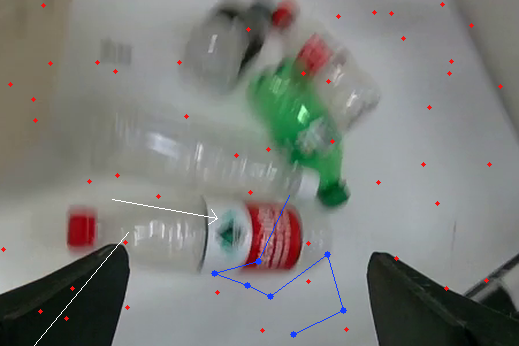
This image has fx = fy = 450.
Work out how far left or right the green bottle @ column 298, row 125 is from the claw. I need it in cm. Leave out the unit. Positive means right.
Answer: 3.8
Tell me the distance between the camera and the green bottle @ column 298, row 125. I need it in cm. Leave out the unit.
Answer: 44.0
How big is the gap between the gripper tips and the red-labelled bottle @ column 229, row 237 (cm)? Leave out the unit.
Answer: 21.3
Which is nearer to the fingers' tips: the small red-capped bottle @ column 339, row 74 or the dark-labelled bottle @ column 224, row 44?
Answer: dark-labelled bottle
